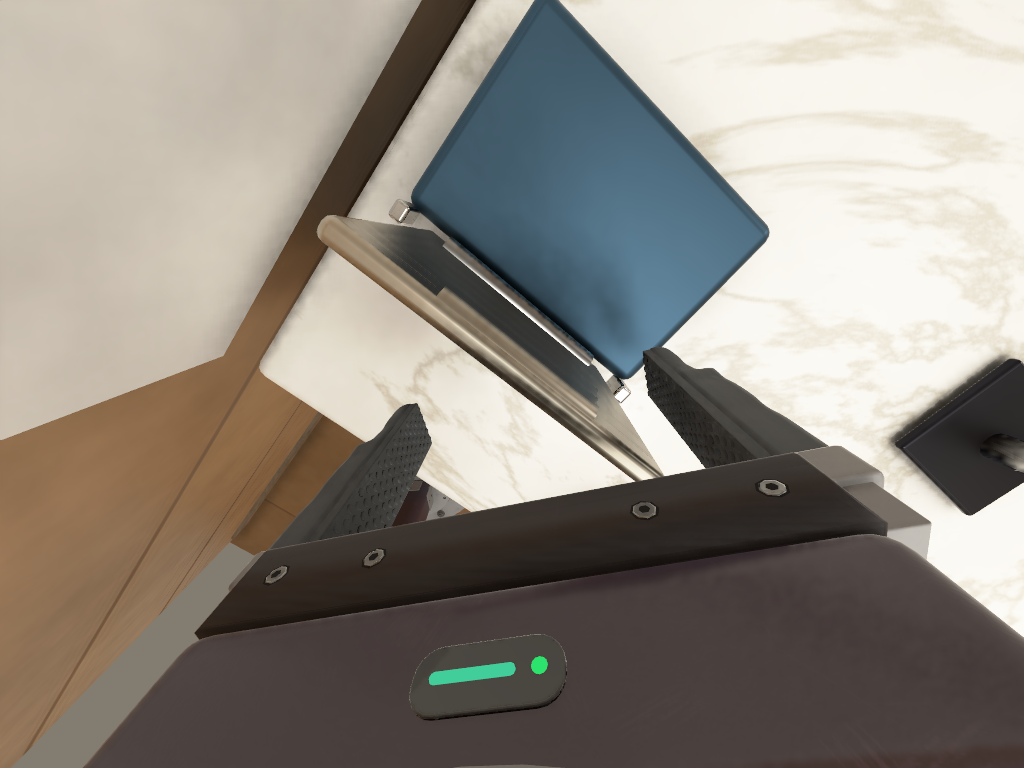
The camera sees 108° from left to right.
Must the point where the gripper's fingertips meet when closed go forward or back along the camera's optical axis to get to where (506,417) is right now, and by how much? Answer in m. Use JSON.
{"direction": "forward", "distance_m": 0.104}

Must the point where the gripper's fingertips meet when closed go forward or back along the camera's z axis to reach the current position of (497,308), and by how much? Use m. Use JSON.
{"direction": "back", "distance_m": 0.029}

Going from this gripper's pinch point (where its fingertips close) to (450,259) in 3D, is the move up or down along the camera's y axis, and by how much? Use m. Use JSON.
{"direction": "up", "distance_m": 0.065}

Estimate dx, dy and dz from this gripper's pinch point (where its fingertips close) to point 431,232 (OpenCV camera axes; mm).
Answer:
(-52, -89, 16)

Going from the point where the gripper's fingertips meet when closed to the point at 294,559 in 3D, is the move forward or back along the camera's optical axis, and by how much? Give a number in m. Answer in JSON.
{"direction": "back", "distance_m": 0.109}

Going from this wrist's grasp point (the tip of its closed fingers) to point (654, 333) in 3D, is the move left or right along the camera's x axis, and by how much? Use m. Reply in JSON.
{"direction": "right", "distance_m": 0.071}

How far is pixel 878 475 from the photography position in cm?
7.1

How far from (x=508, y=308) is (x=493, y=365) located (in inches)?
2.89

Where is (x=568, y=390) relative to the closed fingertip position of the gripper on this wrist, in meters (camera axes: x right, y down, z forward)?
(0.008, -0.006, -0.069)

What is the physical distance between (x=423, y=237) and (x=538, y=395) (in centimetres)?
10.2

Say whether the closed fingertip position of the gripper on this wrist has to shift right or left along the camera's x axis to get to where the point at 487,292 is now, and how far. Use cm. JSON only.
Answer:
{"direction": "left", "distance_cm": 2.1}

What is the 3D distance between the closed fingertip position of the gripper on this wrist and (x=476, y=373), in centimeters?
10.0

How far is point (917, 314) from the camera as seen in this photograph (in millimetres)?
257

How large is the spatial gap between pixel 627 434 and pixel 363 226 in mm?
110

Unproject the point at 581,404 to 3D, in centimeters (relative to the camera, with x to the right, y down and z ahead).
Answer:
(2.2, 0.6, 11.6)

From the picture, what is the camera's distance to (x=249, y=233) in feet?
0.68

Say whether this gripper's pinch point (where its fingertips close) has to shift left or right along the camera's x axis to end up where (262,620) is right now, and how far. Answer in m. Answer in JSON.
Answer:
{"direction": "left", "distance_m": 0.052}

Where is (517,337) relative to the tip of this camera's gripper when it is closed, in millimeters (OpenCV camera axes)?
(-7, -25, -48)

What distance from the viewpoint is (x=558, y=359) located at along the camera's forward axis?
6.32 inches

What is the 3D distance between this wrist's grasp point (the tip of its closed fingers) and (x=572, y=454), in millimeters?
130
